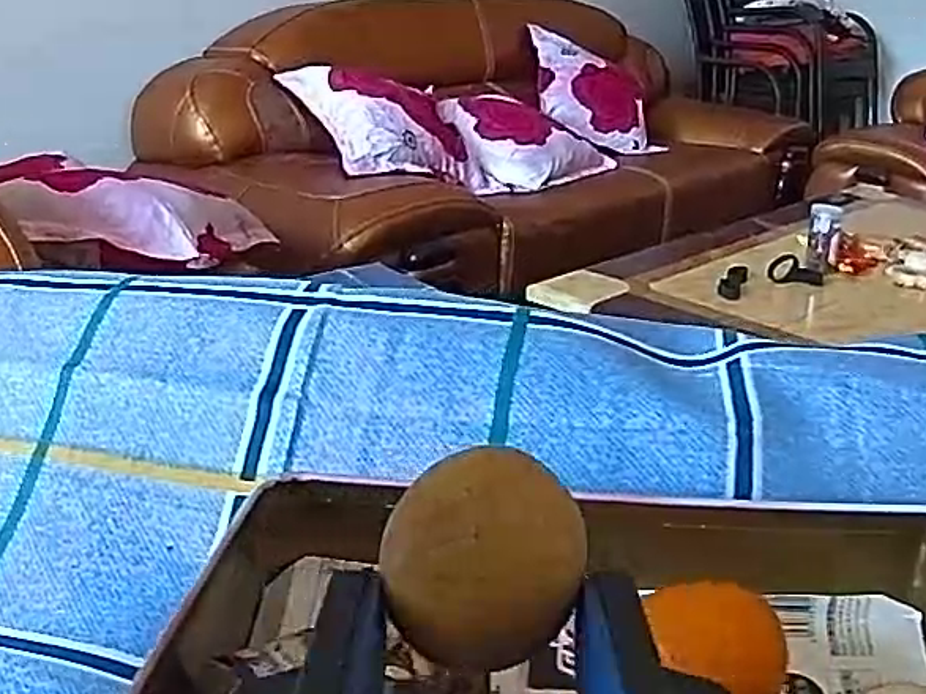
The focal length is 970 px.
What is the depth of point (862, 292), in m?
1.591
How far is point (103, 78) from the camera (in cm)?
238.3
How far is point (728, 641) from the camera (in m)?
0.211
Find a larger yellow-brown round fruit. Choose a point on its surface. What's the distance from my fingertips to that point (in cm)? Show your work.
Where the fingertips would meet: at (478, 615), depth ≈ 12.9 cm
Larger yellow-brown round fruit: at (480, 546), depth ≈ 11.4 cm
Forward = object depth − fingertip depth = 11.4 − 12.9 = -1.5 cm
Right of the fingertips ≈ 0.0 cm
Down from the fingertips ≈ -1.3 cm
Distance = √(forward² + right² + down²) = √((-1.5)² + 0.0² + (-1.3)²) = 2.0 cm
